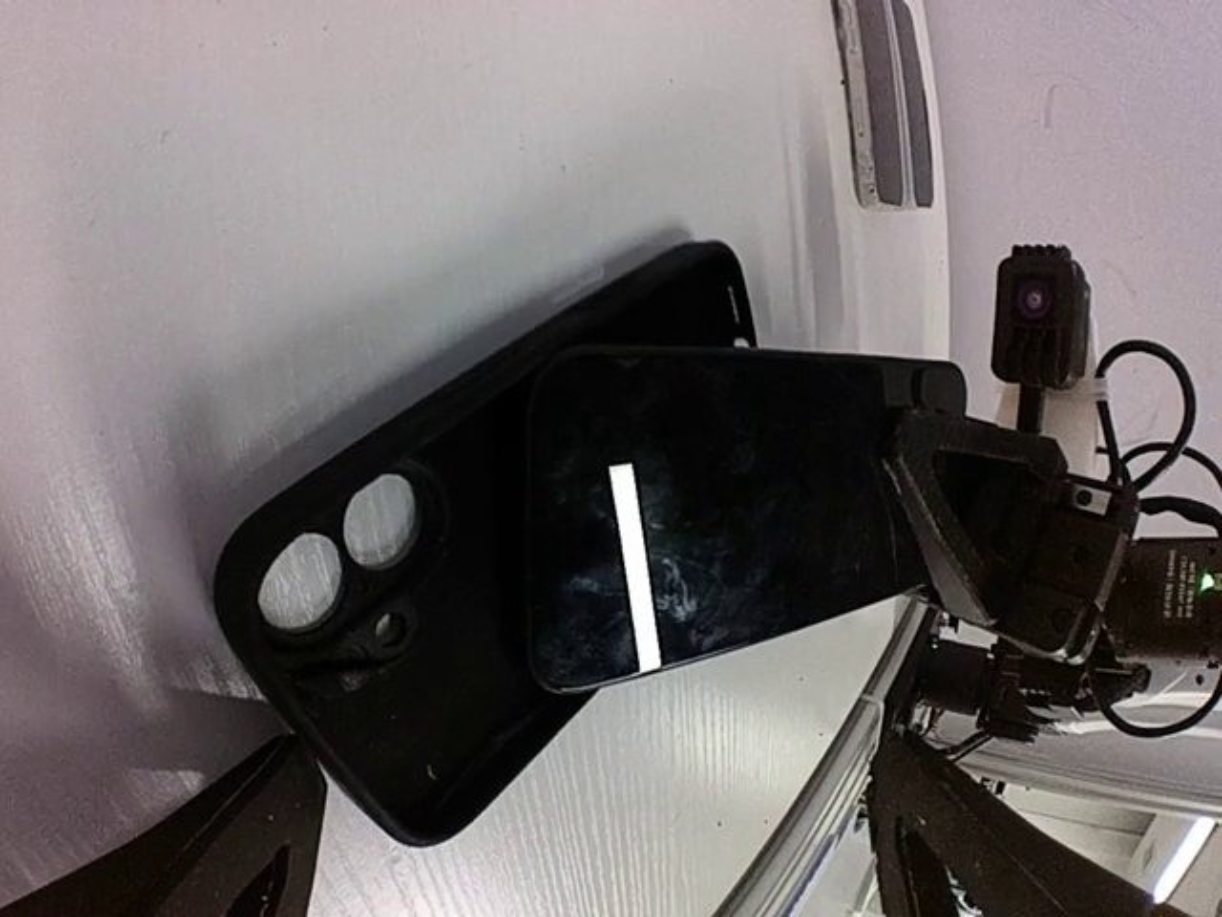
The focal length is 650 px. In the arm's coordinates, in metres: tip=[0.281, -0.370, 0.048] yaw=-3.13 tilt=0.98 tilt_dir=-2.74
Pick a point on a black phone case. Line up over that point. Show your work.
Black phone case: at (422, 721)
Spot straight below the gripper: (443, 715)
Error right in the picture ≈ -0.004 m
Error up in the picture ≈ 0.001 m
Picture right, in the arm's axes = (cos(yaw), sin(yaw)) = (cos(-3.13), sin(-3.13)) = (-1.000, -0.012)
Picture up, in the arm's axes = (-sin(yaw), cos(yaw)) = (0.012, -1.000)
Move = error right * picture right + error up * picture up = -0.004 * (-1.000, -0.012) + 0.001 * (0.012, -1.000) = (0.004, -0.001) m
Target = tip + move = (0.281, -0.370) + (0.004, -0.001) = (0.285, -0.371) m
Length of the move = sqrt(0.004^2 + (-0.001)^2) = 0.004 m
Lined up before moving (within 0.02 m)? 0.004 < 0.02, so yes
